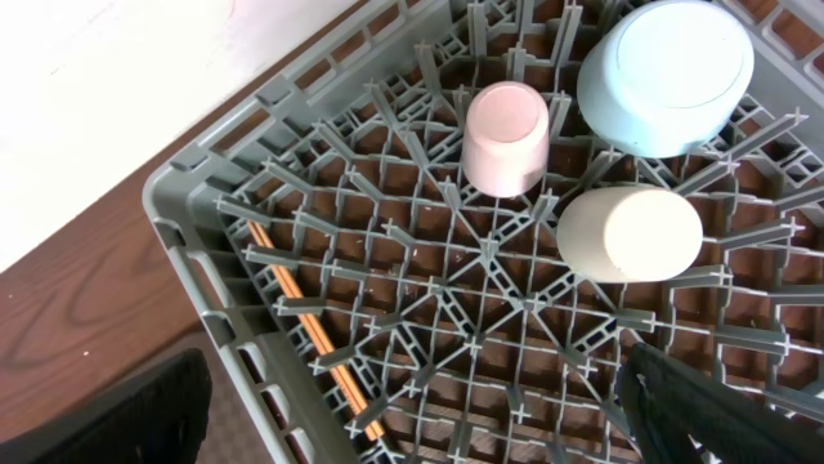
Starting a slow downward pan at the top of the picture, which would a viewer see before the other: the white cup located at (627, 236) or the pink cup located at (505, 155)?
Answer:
the pink cup
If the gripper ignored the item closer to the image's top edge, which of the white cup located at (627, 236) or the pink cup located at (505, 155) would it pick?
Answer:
the white cup
